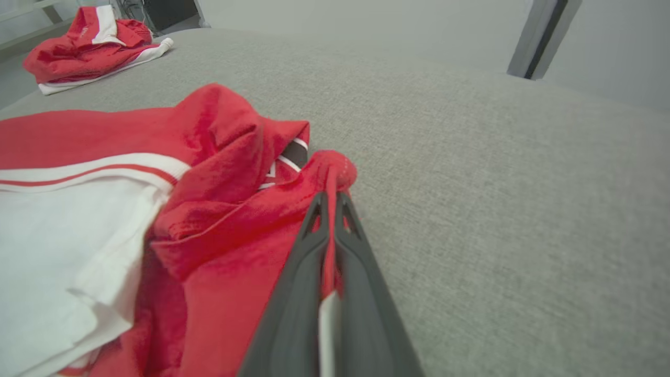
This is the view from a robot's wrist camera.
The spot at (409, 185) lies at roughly 14.8cm from the camera.
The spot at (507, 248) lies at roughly 11.8cm from the camera.
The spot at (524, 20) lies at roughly 41.8cm from the camera.
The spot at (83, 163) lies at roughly 14.0cm from the camera.
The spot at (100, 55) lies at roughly 33.3cm from the camera.
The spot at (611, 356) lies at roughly 8.8cm from the camera.
